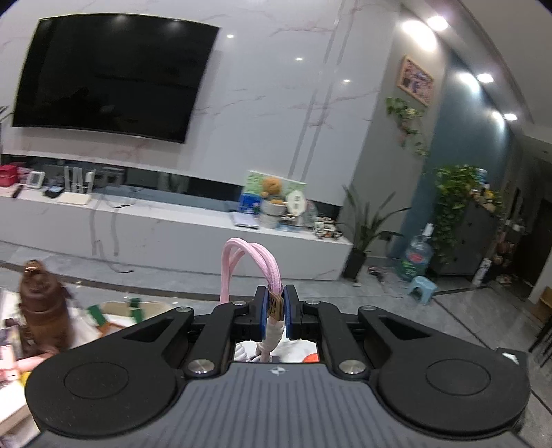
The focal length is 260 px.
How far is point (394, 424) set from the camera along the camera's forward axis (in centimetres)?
3.9

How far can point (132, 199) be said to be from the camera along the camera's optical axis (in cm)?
133.7

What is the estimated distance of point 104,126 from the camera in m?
1.07

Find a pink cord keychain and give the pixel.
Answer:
(254, 262)

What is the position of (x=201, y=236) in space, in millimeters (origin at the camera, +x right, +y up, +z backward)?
(-410, -31, -1362)

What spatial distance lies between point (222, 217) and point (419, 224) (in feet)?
6.21

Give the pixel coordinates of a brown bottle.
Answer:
(43, 307)

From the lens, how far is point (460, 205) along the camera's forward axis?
2.03m

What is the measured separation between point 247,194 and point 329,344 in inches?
61.78

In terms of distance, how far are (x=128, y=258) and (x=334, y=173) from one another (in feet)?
4.72

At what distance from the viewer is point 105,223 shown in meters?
1.13

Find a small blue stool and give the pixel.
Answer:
(423,288)

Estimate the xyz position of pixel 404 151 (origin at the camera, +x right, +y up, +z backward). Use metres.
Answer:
(1.061, 0.659, -1.898)

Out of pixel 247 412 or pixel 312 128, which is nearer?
pixel 247 412

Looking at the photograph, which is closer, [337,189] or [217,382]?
[217,382]

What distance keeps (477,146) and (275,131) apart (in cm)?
245.6

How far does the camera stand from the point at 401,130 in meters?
1.80

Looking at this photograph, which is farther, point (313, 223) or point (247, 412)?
point (313, 223)

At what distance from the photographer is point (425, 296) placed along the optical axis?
71.74 inches

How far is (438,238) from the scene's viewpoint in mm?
2226

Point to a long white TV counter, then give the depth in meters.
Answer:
[173,227], 1.286 meters
